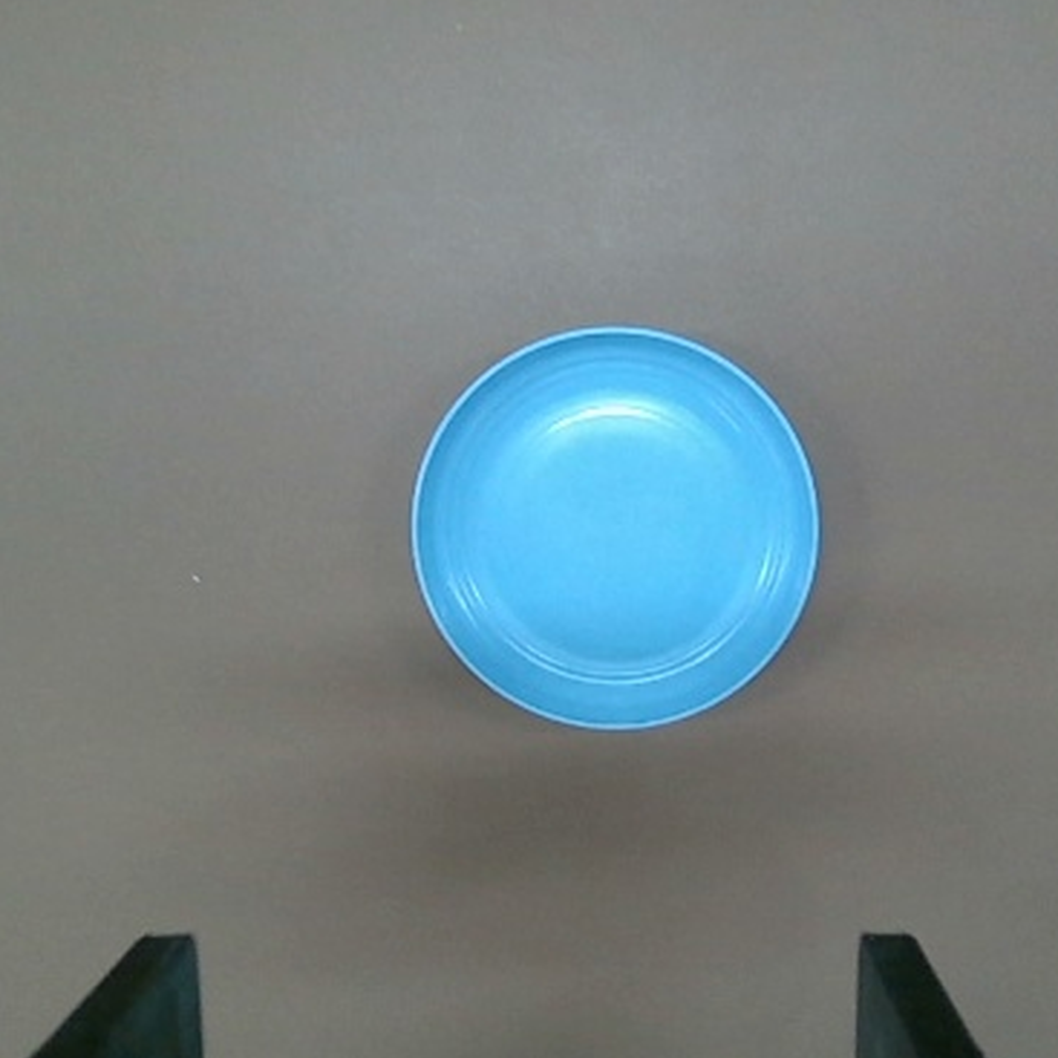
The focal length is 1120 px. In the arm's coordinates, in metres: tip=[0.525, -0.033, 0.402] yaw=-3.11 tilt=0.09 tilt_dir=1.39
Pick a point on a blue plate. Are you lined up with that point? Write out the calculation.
Blue plate: pixel (615, 503)
Where the gripper would land: (597, 524)
Offset right in the image ≈ 0.009 m
Offset up in the image ≈ 0.011 m
Image right, in the arm's axes = (cos(yaw), sin(yaw)) = (cos(-3.11), sin(-3.11)) = (-1.000, -0.032)
Image up, in the arm's axes = (-sin(yaw), cos(yaw)) = (0.032, -1.000)
Move = offset right × image right + offset up × image up = 0.009 × (-1.000, -0.032) + 0.011 × (0.032, -1.000) = (-0.009, -0.011) m
Goal = tip + move = (0.525, -0.033) + (-0.009, -0.011) = (0.516, -0.044) m
Distance to move = √((-0.009)² + (-0.011)²) = 0.014 m
Lined up (within 0.02 m)? 0.014 < 0.02, so yes
